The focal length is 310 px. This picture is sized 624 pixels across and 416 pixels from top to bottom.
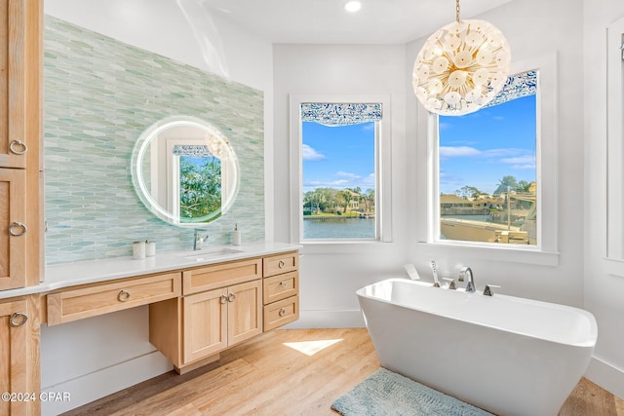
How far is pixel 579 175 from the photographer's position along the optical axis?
226cm

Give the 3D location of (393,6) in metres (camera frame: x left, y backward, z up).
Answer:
(-0.67, -2.53, 1.66)

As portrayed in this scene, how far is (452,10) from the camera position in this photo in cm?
258

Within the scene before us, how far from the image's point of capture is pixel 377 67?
3117mm

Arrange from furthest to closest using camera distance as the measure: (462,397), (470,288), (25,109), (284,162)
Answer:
(284,162), (470,288), (462,397), (25,109)

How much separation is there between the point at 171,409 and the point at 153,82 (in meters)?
2.19

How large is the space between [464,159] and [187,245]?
2.60 m

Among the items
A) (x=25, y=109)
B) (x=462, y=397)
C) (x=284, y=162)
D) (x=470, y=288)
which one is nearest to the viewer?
(x=25, y=109)

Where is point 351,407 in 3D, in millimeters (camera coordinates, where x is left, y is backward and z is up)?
(-239, -1859, -1209)

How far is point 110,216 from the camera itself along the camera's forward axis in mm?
2029

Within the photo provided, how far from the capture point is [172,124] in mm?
2332

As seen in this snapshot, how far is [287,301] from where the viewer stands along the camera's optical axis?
2557mm

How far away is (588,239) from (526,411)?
1.31 m

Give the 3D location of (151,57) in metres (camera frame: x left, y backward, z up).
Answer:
(1.16, -2.22, 1.08)

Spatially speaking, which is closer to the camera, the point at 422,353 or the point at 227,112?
the point at 422,353

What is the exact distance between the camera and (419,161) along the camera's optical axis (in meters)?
3.05

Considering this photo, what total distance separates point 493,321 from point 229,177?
7.85 ft

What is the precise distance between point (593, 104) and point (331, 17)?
210 centimetres

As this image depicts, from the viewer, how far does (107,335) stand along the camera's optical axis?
6.57 ft

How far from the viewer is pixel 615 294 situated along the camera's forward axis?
203 cm

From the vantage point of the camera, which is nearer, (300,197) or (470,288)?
(470,288)

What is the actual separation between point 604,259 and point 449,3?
87.7 inches

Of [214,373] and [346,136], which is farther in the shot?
[346,136]
